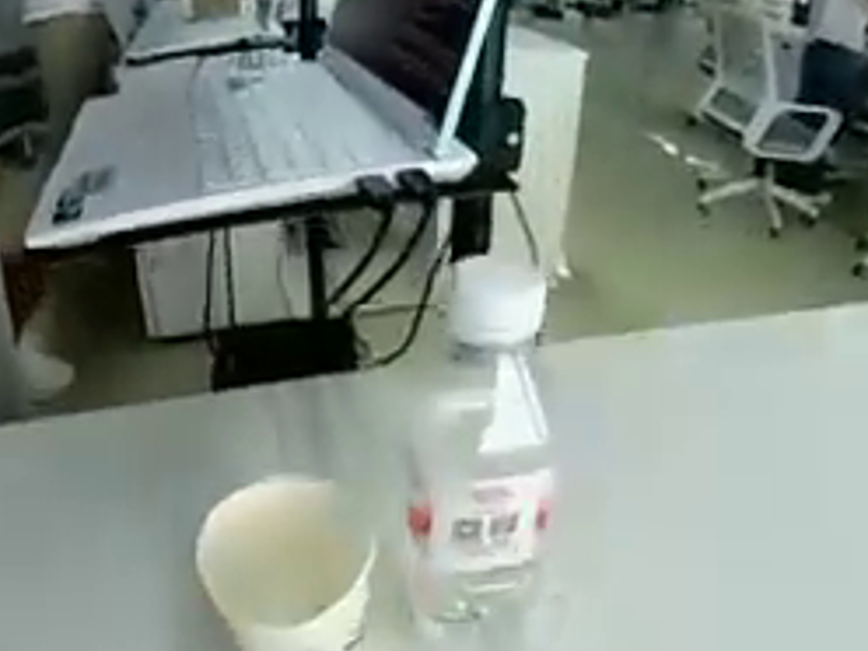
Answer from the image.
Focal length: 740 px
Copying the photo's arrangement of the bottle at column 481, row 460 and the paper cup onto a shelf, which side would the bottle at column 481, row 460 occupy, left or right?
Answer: right
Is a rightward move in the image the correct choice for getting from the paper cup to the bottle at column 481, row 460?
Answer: yes
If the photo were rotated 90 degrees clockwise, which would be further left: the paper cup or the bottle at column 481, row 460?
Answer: the paper cup
